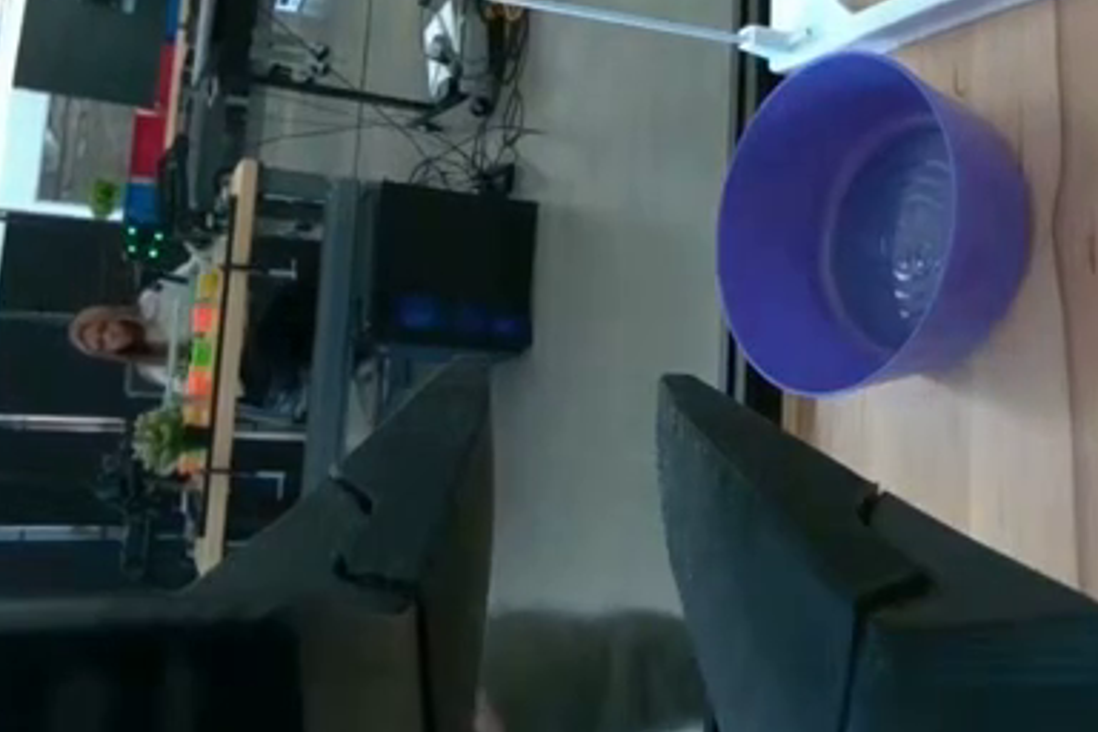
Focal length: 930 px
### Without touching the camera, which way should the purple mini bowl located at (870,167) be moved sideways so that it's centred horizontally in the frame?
left

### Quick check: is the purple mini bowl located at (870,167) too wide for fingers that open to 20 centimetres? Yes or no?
no

